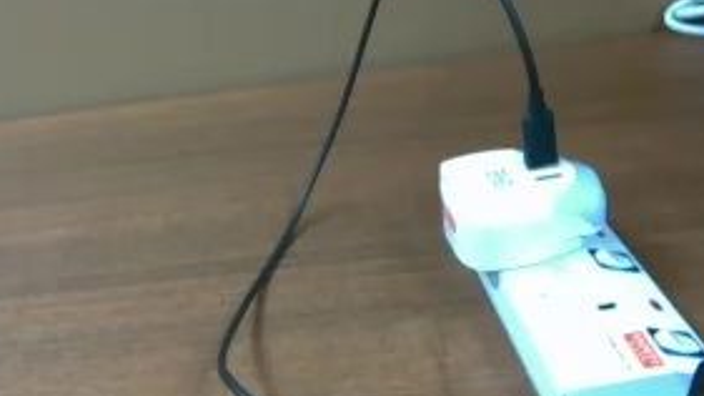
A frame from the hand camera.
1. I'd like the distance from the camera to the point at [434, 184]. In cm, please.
It's roughly 48.0 cm from the lens.
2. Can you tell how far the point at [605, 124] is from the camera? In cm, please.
Somewhere near 51.7 cm.
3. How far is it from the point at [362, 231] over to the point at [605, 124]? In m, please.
0.180 m
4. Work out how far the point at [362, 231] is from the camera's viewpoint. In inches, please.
Looks like 17.5 in.
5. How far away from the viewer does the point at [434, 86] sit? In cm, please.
I'd say 58.7 cm.
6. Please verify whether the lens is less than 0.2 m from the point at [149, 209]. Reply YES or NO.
NO
